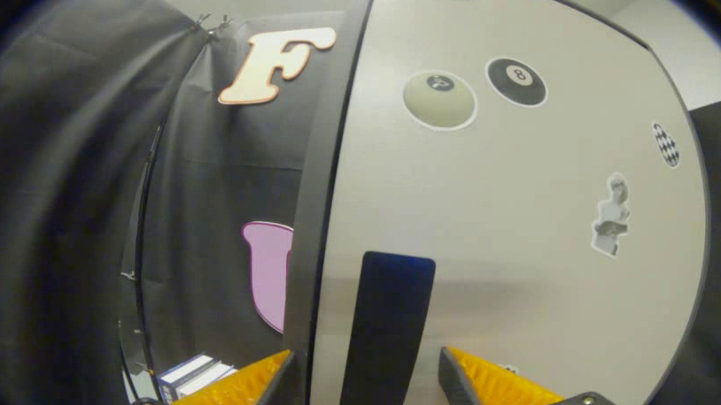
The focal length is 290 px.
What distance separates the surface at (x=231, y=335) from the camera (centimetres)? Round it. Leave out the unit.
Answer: 54
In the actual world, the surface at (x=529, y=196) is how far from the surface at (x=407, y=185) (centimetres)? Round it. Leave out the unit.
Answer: 6
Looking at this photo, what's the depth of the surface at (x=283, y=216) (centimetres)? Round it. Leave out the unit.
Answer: 58
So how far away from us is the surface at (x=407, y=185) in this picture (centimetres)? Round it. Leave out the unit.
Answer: 13
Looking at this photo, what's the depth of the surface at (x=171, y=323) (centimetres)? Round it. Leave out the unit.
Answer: 54
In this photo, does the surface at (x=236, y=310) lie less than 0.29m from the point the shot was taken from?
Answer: No
